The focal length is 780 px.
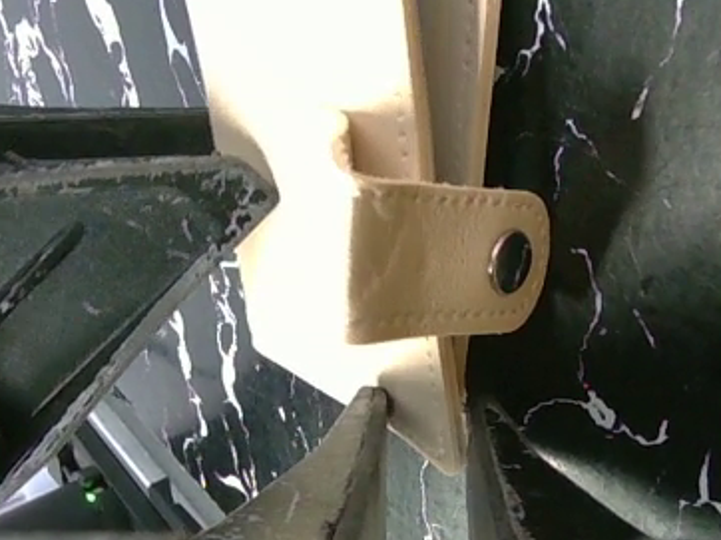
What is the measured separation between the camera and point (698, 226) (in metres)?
0.101

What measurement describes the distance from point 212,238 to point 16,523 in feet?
0.926

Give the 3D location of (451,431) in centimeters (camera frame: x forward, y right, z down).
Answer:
(13.2, 1.6, 2.8)

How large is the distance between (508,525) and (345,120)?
6.5cm

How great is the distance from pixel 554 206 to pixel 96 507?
0.328 m

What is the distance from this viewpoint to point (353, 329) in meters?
0.102

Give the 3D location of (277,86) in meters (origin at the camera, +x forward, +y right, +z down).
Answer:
(0.134, -0.013, -0.030)

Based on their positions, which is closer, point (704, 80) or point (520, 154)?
point (704, 80)

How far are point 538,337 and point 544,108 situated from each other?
0.039 meters

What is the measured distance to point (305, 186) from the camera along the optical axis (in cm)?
13.5

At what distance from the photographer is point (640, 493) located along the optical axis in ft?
0.402

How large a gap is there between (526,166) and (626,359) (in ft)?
0.112

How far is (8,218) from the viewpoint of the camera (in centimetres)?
14.1

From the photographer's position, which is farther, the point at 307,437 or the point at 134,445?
the point at 134,445

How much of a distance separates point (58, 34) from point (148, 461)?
0.657ft

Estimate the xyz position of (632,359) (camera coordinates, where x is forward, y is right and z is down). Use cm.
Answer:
(11.6, 4.2, 1.4)

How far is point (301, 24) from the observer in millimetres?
123

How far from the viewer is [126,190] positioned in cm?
14.4

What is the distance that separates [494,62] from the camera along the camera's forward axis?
12.1cm

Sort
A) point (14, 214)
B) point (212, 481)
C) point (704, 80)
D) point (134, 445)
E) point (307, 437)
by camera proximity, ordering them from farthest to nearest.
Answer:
point (134, 445), point (212, 481), point (307, 437), point (14, 214), point (704, 80)

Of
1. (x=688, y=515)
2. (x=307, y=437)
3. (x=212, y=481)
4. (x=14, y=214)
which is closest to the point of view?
(x=688, y=515)

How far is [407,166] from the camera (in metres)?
0.114

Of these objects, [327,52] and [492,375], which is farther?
[492,375]
